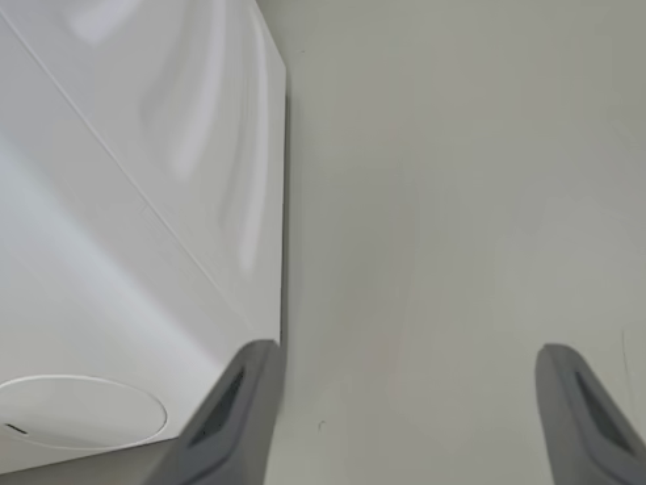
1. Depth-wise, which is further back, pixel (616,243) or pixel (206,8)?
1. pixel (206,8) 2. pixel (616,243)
1
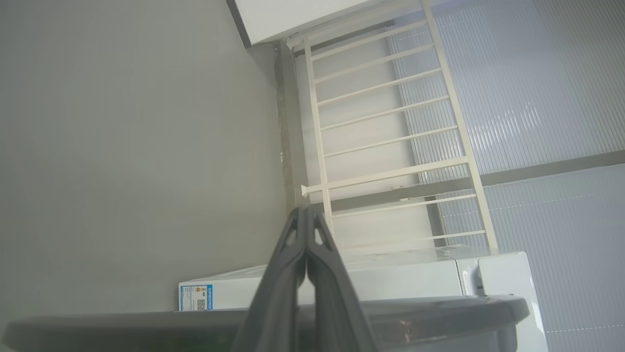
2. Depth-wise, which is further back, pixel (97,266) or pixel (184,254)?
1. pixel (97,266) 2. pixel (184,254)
2
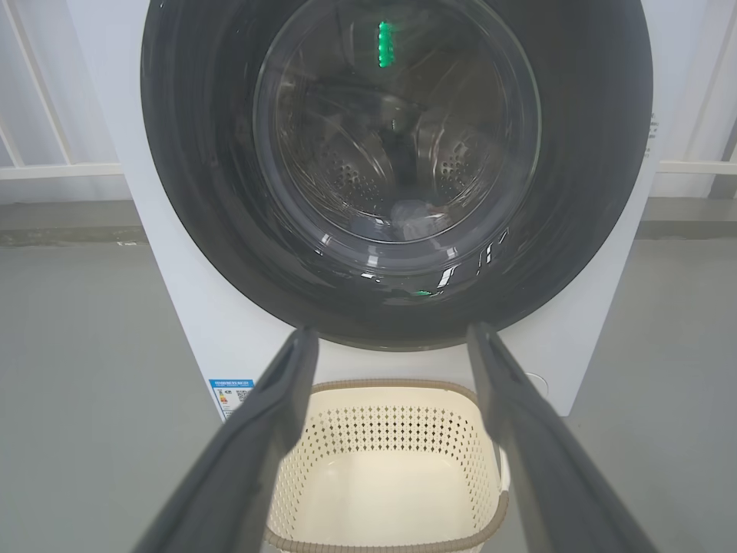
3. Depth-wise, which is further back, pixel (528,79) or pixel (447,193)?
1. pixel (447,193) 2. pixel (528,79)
1
